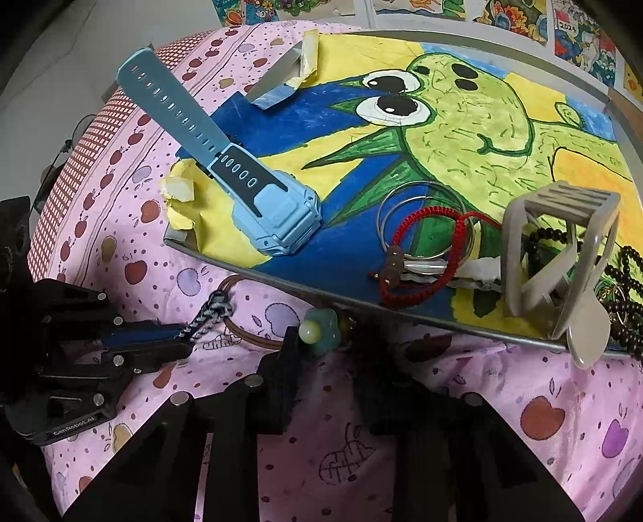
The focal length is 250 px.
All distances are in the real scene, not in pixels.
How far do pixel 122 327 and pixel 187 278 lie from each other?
5.7cm

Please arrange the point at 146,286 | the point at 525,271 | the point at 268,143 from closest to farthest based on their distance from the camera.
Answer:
1. the point at 525,271
2. the point at 146,286
3. the point at 268,143

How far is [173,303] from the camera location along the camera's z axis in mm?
122

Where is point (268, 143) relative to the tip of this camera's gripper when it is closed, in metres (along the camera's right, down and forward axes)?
(-0.041, -0.130, 0.033)

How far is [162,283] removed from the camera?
12.5 centimetres

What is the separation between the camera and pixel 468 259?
0.096m

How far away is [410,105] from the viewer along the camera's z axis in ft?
0.463

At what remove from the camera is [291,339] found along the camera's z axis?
0.103 meters

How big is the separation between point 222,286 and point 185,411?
0.267 feet

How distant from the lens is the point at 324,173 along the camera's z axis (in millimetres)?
137

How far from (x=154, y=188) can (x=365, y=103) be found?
17.6 cm

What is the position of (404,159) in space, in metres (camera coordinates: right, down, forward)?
(0.047, -0.063, 0.125)

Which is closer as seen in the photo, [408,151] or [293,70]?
[408,151]

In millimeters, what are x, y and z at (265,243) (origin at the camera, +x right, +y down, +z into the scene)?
(-28, -13, 118)

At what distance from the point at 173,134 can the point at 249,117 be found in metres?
0.087

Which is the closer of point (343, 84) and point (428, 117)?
point (428, 117)

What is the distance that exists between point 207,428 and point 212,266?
9.6 cm

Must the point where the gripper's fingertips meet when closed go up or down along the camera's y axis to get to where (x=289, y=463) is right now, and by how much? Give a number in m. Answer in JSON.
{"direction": "down", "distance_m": 0.031}

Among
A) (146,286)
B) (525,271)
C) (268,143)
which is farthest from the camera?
(268,143)

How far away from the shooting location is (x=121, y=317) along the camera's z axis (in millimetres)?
117

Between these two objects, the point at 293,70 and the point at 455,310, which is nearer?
the point at 455,310

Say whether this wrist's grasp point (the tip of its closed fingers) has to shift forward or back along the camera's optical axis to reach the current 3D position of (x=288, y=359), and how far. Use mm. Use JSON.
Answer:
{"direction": "back", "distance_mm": 39}

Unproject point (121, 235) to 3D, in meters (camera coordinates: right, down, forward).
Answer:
(-0.148, -0.026, 0.135)

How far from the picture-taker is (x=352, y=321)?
11.0 centimetres

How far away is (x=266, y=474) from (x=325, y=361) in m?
0.056

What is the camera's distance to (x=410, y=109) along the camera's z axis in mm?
139

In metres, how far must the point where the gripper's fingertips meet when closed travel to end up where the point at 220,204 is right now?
0.098
